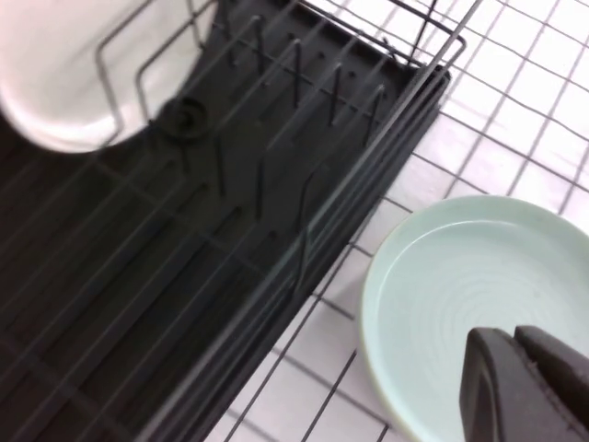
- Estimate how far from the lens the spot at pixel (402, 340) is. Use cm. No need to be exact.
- Somewhere near 37 cm.
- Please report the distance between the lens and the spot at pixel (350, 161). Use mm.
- Approximately 446 mm.
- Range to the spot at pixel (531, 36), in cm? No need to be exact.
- Maybe 56 cm.
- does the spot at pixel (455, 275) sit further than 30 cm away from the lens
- Yep.
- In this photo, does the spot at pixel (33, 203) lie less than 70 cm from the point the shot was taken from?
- Yep.
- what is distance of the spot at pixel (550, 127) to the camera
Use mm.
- The spot at pixel (550, 127) sits about 503 mm away.
